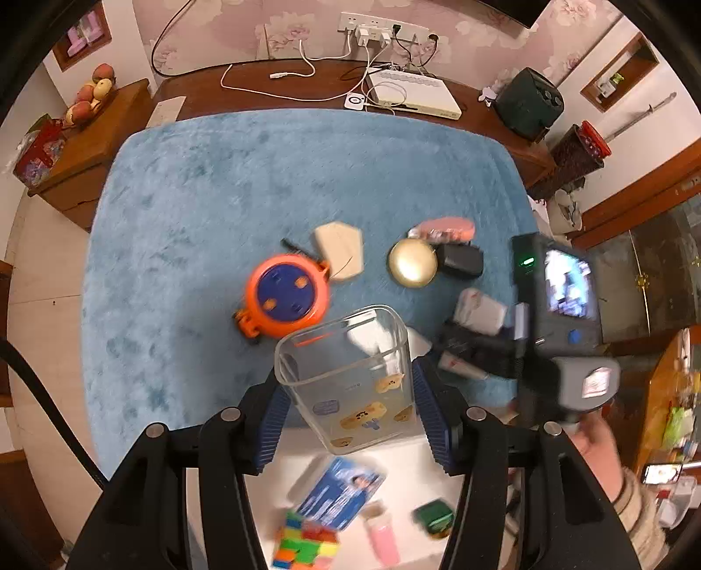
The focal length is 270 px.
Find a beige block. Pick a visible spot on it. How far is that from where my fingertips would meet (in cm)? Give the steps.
Where the fingertips would meet: at (351, 363), depth ≈ 13.1 cm
Beige block: at (340, 250), depth ≈ 25.6 cm
Forward = object depth - fingertip depth = 25.6 - 13.1 = 12.5 cm
Right of the fingertips ≈ -1.1 cm
Down from the fingertips ≈ -7.6 cm
Straight-line distance = sqrt(forward^2 + right^2 + down^2) = sqrt(12.5^2 + (-1.1)^2 + (-7.6)^2) = 14.7 cm
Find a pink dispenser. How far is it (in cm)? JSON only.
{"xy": [445, 228], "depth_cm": 28.2}
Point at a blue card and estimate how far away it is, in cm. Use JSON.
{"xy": [342, 490], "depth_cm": 19.8}
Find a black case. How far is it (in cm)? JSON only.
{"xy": [460, 260], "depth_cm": 28.1}
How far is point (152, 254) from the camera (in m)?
0.240
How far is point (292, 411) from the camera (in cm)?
23.9
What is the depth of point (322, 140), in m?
0.307
